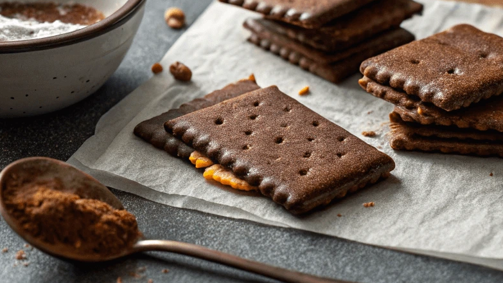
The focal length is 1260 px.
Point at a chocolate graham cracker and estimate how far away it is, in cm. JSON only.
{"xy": [283, 149], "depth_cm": 45.7}
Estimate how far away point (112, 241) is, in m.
0.418
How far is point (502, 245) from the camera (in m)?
0.429
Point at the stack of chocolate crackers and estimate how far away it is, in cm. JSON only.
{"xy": [324, 13], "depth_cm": 51.1}
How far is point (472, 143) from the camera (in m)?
0.470
